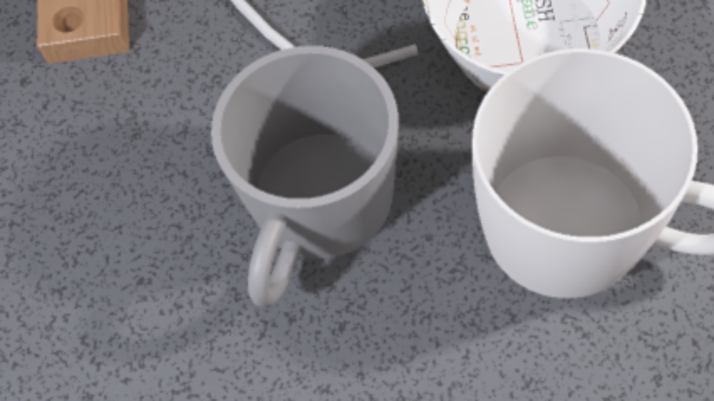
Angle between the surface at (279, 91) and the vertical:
5°
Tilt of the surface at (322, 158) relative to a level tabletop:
0°
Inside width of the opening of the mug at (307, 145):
8 cm
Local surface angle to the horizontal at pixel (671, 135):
87°
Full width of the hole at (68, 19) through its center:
2 cm
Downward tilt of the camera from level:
62°
